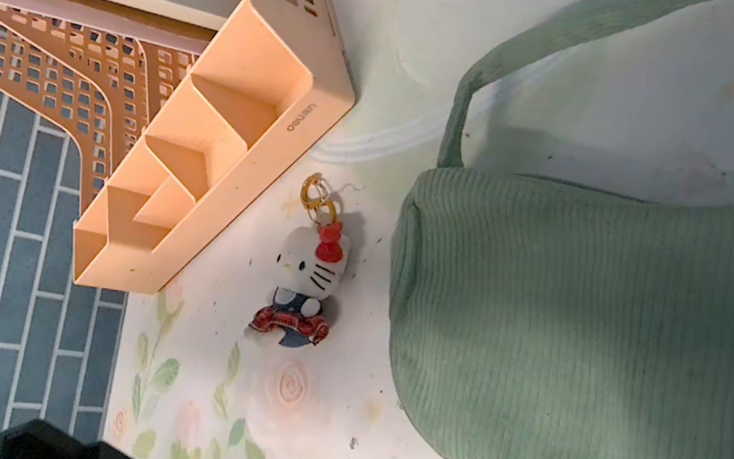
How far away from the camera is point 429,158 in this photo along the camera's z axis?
0.399 m

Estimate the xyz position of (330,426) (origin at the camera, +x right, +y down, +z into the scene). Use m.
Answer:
(-0.029, 0.122, 0.416)

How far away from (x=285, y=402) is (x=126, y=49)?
41.5 centimetres

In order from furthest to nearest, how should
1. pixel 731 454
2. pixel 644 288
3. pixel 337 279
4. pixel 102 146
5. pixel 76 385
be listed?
pixel 76 385
pixel 102 146
pixel 337 279
pixel 644 288
pixel 731 454

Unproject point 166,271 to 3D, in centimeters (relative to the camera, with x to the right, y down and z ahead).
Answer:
(-20.7, 4.0, 59.0)

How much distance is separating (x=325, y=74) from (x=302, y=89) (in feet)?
0.066

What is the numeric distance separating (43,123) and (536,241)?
1.998ft

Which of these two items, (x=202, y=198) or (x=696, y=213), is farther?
(x=202, y=198)

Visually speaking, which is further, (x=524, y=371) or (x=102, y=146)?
(x=102, y=146)

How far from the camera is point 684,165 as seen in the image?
0.994 feet

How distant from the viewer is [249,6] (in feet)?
1.374

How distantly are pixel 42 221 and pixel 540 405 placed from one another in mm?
608

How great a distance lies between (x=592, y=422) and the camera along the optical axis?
292 millimetres

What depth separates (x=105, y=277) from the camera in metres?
0.568

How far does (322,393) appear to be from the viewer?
42.7 centimetres

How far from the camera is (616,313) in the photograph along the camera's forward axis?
30.1 centimetres

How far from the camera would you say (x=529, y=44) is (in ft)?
1.127

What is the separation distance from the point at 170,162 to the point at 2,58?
0.936 feet

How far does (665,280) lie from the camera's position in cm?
29.4

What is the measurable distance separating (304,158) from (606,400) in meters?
0.275

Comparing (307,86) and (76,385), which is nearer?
(307,86)

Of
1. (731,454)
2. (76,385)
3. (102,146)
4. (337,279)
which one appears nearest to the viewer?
(731,454)

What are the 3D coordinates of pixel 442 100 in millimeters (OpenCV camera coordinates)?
(44, -78, 403)
